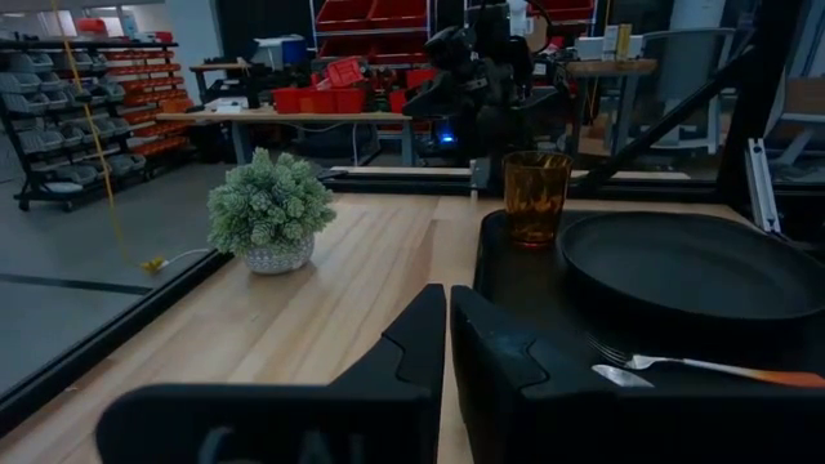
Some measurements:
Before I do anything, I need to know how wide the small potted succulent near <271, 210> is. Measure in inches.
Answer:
The small potted succulent near <271, 210>: about 4.4 in.
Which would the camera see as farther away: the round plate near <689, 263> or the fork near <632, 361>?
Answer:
The round plate, I'd say.
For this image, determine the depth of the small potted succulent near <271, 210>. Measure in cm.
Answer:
Roughly 44.8 cm.
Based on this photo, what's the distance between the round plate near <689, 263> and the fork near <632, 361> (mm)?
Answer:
216 mm
